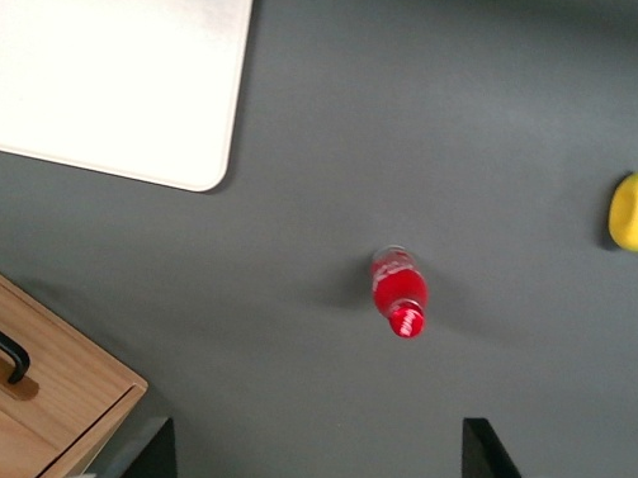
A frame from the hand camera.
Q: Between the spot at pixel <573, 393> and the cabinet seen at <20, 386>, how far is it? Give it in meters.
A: about 0.623 m
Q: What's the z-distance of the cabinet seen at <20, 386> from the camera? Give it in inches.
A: about 19.5 in
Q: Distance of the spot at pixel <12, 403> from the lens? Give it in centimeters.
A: about 47.2 cm
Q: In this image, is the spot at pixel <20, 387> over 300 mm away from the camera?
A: yes
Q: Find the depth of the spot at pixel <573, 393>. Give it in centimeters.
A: about 58.3 cm
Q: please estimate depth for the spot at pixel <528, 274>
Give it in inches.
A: about 22.1 in
